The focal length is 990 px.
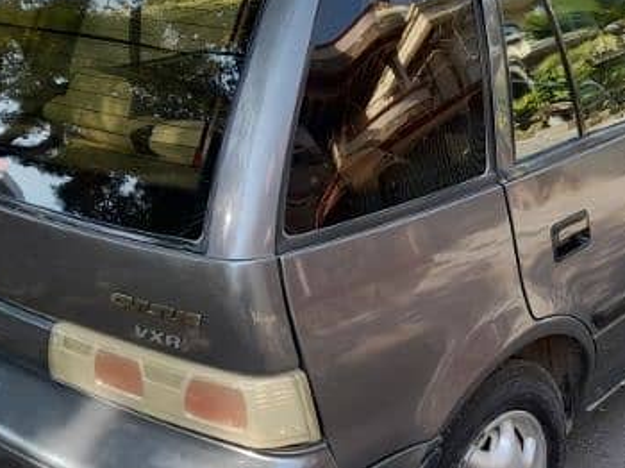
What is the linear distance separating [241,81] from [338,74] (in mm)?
200

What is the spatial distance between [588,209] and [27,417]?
147 centimetres

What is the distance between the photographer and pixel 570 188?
251 centimetres

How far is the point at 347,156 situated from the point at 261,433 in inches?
23.0

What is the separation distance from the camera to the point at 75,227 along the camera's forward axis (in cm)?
208

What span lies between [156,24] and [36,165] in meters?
0.41

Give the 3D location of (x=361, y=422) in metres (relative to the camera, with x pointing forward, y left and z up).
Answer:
(2.03, -0.10, -0.39)

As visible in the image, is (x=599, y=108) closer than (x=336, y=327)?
No

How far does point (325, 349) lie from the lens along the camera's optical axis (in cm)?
193

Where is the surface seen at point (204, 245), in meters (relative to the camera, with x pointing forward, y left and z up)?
(1.89, 0.20, -0.02)

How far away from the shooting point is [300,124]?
1.96 metres

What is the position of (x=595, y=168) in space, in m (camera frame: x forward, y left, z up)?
(2.60, -0.75, 0.17)

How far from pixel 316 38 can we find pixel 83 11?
2.19 feet

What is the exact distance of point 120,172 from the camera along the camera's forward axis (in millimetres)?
2108

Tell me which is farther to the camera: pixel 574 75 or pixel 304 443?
pixel 574 75

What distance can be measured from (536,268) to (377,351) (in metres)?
0.59

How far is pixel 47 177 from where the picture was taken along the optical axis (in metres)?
2.21

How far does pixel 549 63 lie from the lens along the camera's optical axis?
255 cm

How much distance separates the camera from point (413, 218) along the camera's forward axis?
2.11 meters

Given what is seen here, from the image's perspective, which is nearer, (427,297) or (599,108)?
(427,297)

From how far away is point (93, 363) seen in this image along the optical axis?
2105 millimetres
